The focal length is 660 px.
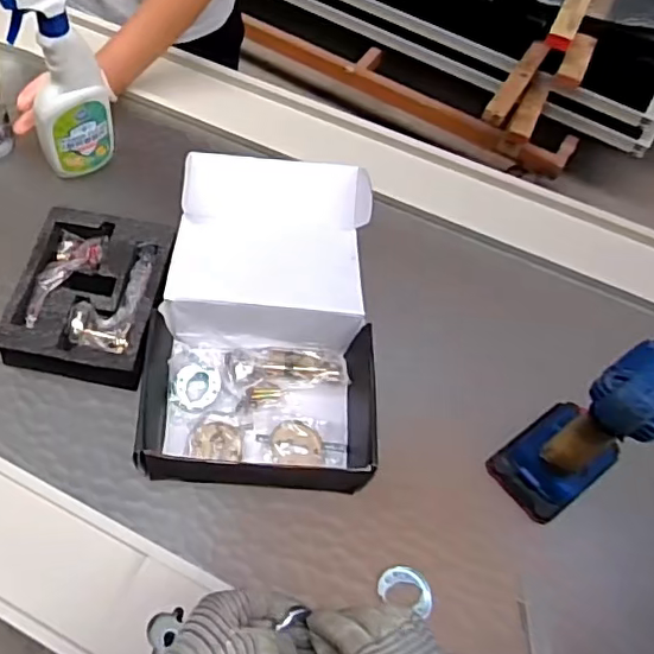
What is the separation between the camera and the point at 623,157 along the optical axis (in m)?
2.189

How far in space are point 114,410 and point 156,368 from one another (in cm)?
7.5

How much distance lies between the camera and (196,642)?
45.8 centimetres

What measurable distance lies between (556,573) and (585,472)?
11.0 centimetres

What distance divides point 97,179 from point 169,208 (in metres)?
0.120

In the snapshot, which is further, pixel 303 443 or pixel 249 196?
pixel 249 196

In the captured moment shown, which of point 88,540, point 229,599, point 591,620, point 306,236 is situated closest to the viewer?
point 229,599

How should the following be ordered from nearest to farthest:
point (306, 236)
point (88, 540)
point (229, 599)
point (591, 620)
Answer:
1. point (229, 599)
2. point (88, 540)
3. point (591, 620)
4. point (306, 236)

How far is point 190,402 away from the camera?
691 millimetres

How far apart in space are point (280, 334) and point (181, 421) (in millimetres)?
147

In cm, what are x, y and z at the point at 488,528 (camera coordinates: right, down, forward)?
(15.8, 20.4, 71.1)

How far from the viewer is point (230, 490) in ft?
2.195

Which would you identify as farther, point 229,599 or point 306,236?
point 306,236

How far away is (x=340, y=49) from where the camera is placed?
2.090m

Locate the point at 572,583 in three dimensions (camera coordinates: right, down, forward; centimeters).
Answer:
(23.8, 25.4, 71.4)

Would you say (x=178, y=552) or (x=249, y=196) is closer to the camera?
(x=178, y=552)

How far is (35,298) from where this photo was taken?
673mm

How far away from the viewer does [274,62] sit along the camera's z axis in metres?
2.172

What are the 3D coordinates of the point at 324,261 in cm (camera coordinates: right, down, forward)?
(-0.7, -7.6, 77.1)

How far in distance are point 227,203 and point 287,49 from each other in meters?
1.544

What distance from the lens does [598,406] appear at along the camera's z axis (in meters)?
0.568

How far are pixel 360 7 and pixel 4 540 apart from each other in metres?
1.840

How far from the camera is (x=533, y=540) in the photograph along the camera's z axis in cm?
72.0
